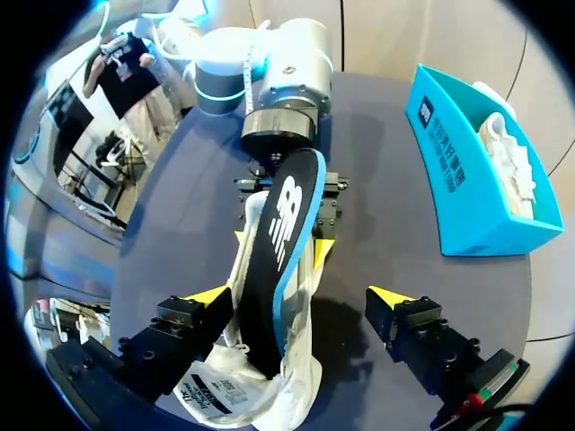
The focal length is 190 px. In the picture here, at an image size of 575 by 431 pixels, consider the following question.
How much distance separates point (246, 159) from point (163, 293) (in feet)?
0.95

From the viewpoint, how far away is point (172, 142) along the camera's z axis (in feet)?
1.35

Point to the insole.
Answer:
[280,237]

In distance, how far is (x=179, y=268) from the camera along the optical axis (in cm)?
26.1

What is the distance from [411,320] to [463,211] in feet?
0.70

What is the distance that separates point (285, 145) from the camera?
6.02 inches

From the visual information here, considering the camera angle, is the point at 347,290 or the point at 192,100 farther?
the point at 192,100

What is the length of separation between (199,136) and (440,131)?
0.52m

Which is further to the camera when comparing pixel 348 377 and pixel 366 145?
pixel 366 145

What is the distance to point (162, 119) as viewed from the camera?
36.60 inches

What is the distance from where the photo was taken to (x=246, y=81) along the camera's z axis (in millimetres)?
193

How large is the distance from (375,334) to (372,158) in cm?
28.3

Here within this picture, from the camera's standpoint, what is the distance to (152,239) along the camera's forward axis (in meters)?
0.29

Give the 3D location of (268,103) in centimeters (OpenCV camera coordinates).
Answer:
(-4.0, -14.6, 20.1)

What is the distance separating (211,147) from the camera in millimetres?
369

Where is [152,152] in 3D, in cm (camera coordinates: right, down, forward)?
(-104.8, -48.6, 97.1)

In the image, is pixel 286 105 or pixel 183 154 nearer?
pixel 286 105

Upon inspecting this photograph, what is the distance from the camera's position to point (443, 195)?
0.23 meters
